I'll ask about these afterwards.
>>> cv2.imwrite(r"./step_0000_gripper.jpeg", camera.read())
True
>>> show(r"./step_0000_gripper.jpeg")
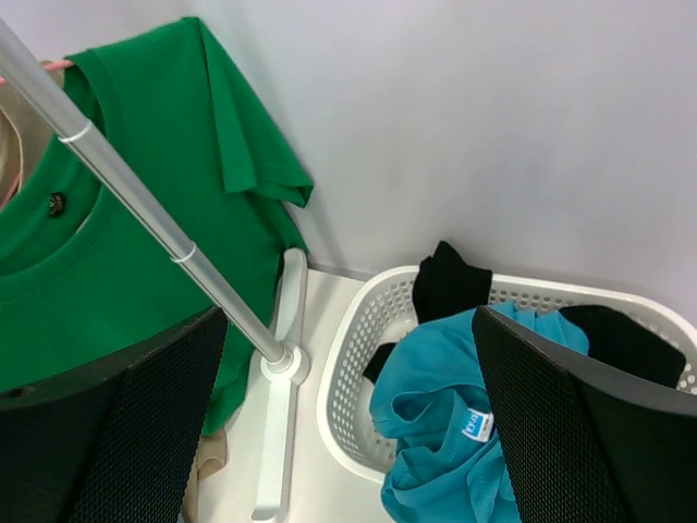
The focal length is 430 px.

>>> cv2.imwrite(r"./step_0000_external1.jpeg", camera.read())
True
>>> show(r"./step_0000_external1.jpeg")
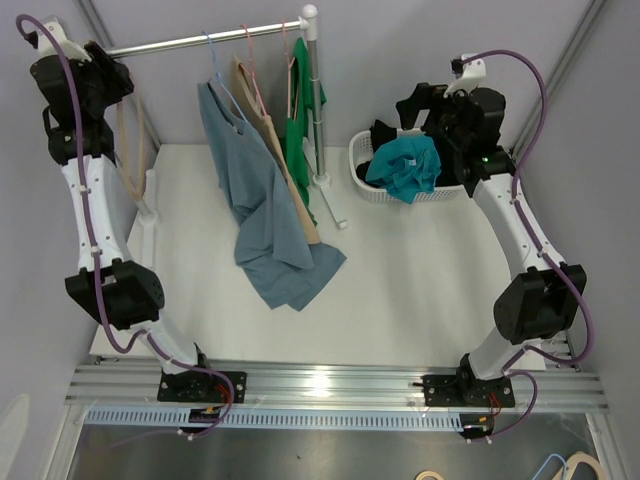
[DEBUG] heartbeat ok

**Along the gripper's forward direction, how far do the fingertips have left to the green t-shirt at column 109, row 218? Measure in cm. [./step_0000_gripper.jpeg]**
16.4

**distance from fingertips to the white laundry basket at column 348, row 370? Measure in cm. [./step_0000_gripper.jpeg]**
35.2

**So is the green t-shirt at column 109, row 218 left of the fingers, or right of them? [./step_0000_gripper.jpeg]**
left

